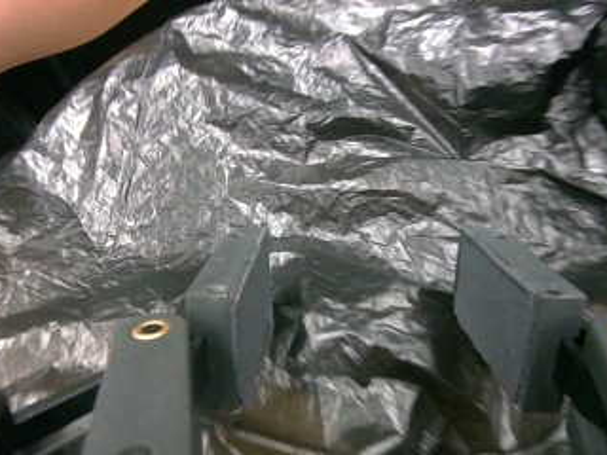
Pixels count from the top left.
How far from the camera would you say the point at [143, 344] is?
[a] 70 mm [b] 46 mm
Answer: [a]
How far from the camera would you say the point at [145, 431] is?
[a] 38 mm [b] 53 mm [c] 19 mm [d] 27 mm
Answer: [b]
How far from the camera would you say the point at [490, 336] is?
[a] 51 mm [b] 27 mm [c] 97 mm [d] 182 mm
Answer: [c]
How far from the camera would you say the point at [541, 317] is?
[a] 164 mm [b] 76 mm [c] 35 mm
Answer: [b]
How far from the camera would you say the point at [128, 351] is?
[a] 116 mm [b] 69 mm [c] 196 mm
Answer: [b]
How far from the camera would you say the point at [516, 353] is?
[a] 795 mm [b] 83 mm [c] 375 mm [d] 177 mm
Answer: [b]
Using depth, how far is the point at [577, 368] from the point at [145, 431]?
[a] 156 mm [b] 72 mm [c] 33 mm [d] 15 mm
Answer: [b]
